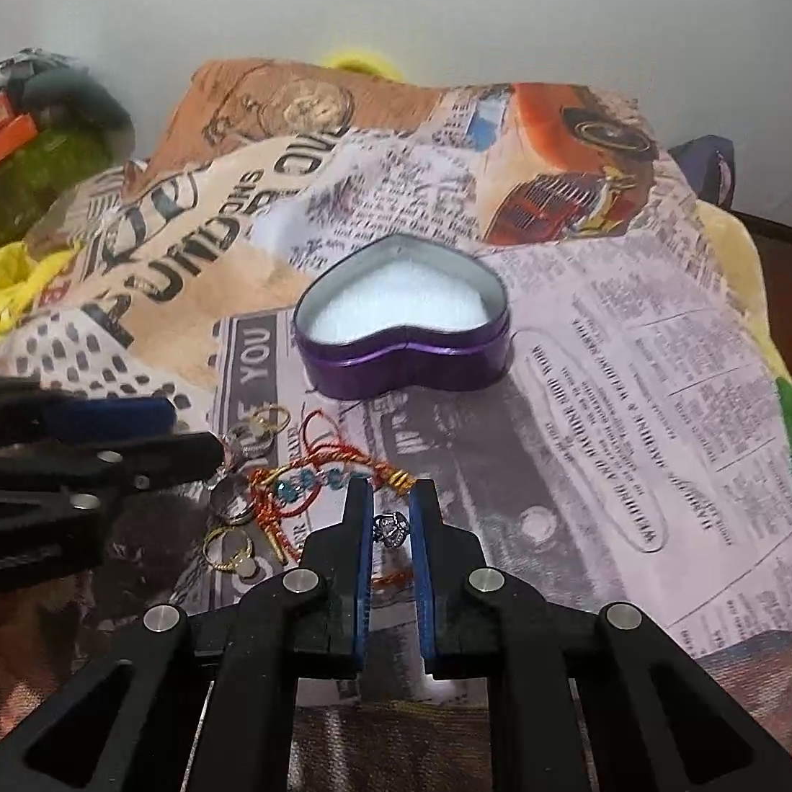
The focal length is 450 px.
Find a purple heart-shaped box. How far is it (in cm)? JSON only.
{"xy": [406, 310], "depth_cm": 21.6}
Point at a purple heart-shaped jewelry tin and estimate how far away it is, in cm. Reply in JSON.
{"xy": [398, 355], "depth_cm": 19.3}
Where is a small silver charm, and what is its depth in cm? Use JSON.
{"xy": [390, 527], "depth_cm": 15.3}
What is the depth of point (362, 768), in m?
0.091
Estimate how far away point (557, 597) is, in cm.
12.5
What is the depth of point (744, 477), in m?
0.148
